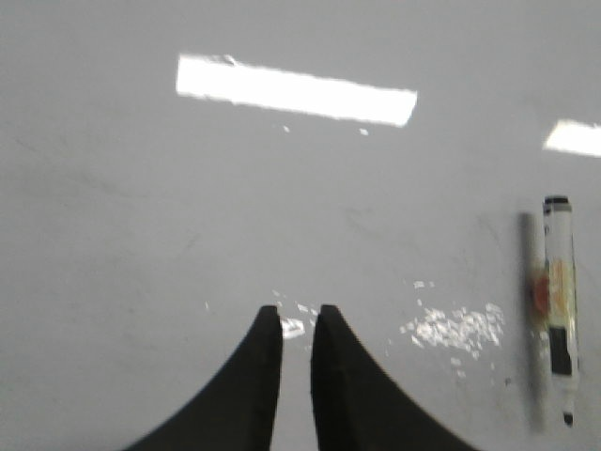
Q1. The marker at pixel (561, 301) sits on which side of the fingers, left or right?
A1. Right

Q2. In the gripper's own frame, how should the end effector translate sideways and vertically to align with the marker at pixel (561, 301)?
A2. 6.3 in right, 3.2 in down

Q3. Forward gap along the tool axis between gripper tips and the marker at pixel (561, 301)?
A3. 5.8 in

